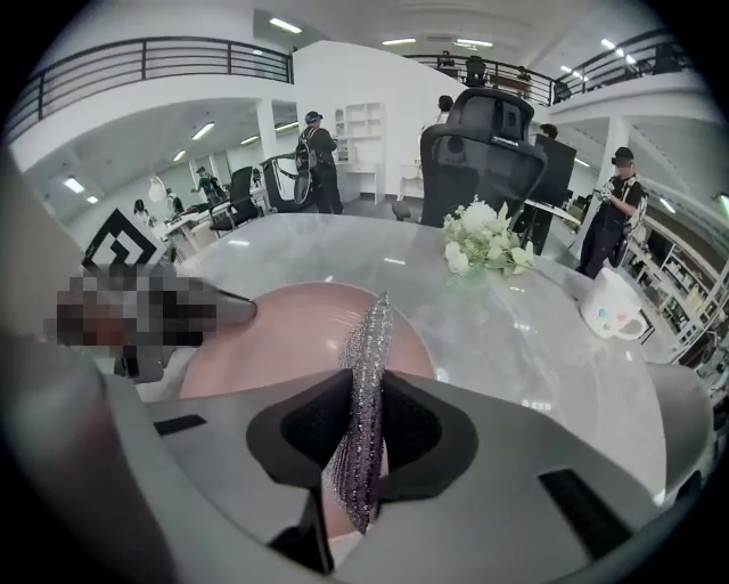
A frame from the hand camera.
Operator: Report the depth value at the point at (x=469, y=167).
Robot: ~18.9 in
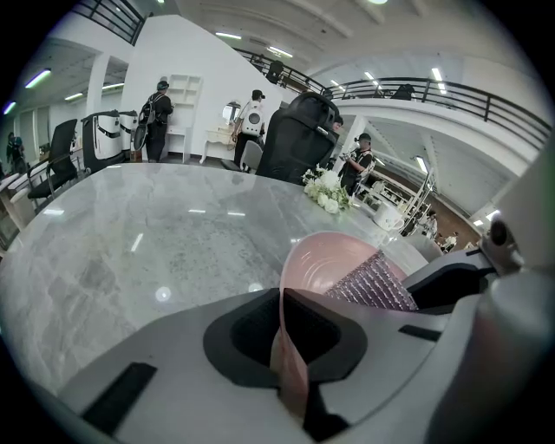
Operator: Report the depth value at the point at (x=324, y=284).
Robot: ~5.9 in
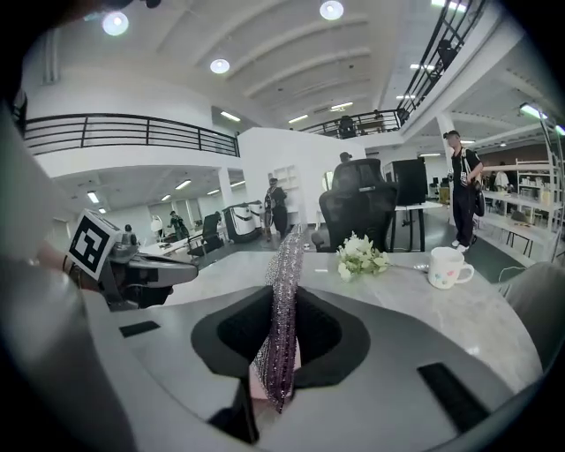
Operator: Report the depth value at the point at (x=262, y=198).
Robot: ~165.4 in
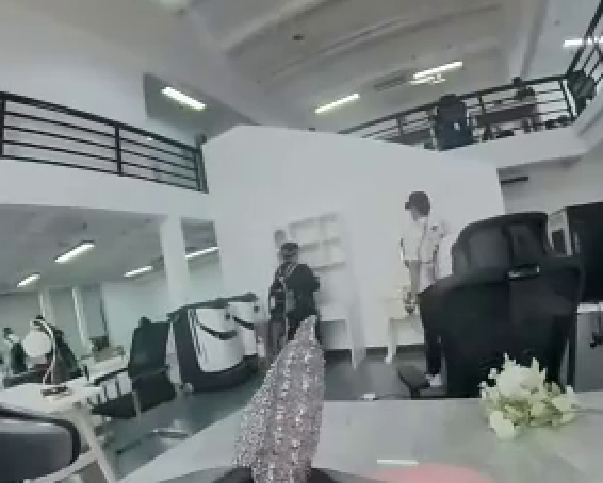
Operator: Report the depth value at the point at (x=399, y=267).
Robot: ~148.4 in
